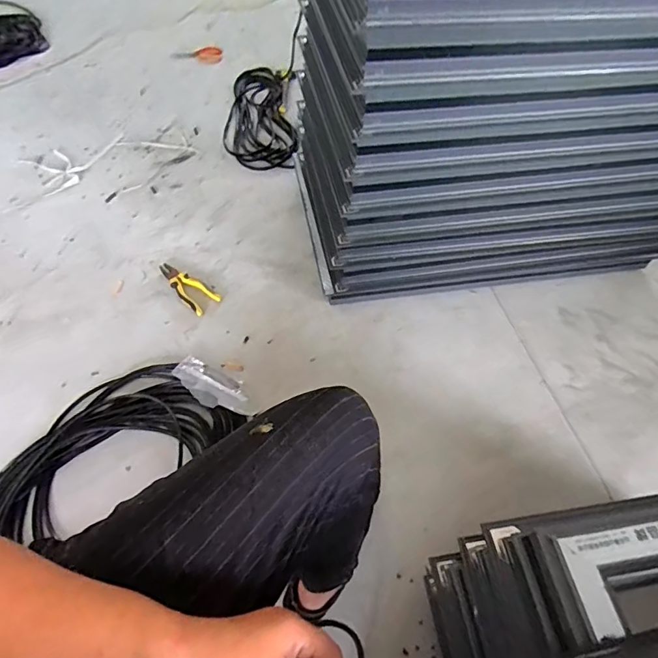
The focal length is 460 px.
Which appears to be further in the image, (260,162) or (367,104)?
(260,162)

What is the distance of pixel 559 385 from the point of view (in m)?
1.046

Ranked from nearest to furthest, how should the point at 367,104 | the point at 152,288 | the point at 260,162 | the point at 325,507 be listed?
the point at 325,507
the point at 367,104
the point at 152,288
the point at 260,162

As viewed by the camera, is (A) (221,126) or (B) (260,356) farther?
(A) (221,126)

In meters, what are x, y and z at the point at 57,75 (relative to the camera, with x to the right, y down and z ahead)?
(-0.784, -0.732, 1.340)

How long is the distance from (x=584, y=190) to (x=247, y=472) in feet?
3.143

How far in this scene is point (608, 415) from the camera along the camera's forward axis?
3.303 feet

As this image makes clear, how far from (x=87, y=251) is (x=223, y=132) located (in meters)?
0.604

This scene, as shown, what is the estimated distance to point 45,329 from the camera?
1052 mm

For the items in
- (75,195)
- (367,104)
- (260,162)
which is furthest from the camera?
(260,162)

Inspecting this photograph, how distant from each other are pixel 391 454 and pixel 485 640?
0.451m

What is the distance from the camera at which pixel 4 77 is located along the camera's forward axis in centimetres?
150.8

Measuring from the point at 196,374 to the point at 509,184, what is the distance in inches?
30.00

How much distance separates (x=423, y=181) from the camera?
884 millimetres

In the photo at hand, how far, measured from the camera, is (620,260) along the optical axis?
119.1cm

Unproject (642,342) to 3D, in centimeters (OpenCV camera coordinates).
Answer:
(73.9, 3.1, 109.3)

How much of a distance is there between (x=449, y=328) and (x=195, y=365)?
58.8 cm

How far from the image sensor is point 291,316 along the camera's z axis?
109.8 cm

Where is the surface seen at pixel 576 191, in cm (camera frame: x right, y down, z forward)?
(53.0, -29.4, 99.4)

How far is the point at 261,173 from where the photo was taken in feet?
4.607

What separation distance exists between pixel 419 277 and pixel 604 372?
0.477 metres

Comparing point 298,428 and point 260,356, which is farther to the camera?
point 260,356

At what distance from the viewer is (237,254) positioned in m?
1.217
